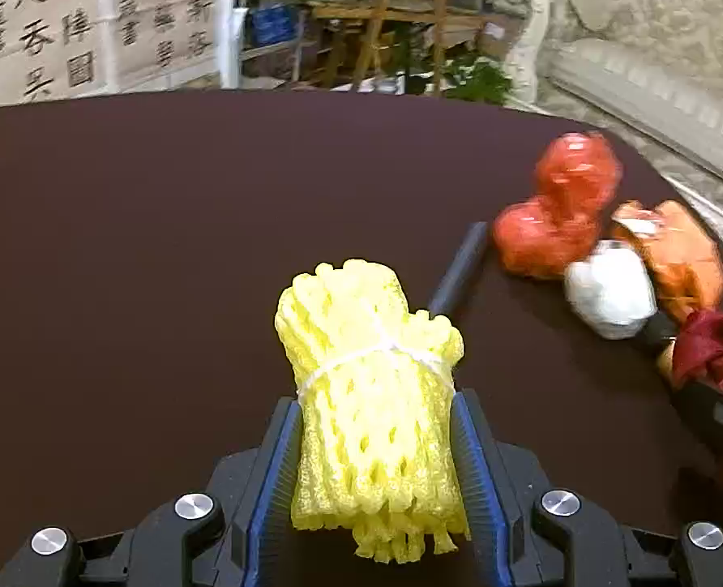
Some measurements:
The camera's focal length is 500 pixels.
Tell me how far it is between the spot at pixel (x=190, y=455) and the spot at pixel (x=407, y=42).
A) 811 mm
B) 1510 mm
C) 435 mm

B) 1510 mm

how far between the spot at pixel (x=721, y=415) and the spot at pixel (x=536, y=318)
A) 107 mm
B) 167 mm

A) 107 mm

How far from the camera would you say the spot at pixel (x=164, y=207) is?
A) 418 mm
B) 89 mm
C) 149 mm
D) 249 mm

D) 249 mm

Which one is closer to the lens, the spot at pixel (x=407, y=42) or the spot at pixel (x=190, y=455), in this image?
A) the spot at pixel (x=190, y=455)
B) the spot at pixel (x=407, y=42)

A) the spot at pixel (x=190, y=455)

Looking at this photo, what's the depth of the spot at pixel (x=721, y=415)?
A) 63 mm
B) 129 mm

B) 129 mm

